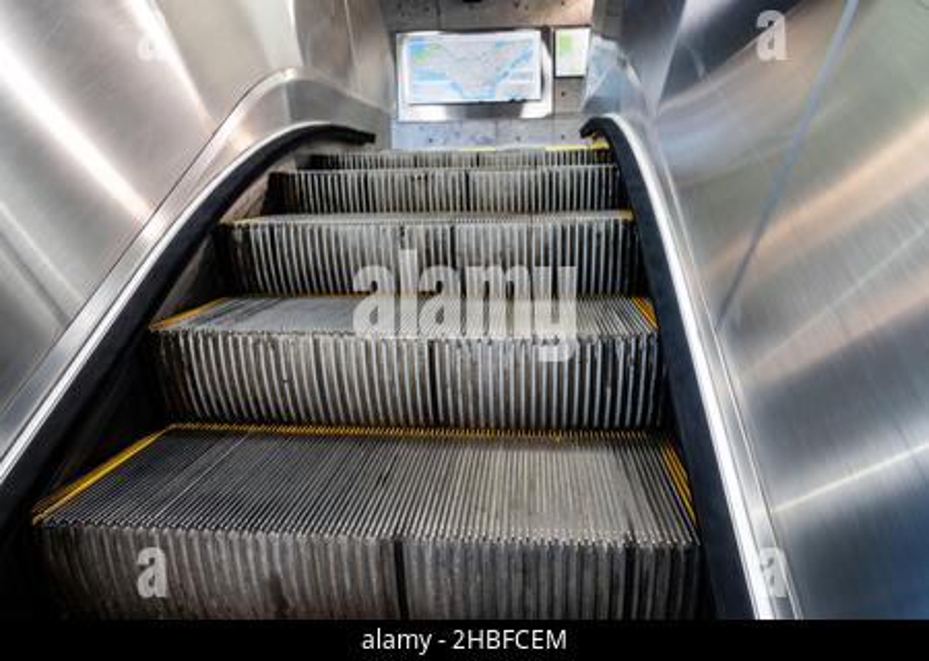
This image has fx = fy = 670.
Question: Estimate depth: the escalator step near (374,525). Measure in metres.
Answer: 1.00

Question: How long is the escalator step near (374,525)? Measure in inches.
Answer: 39

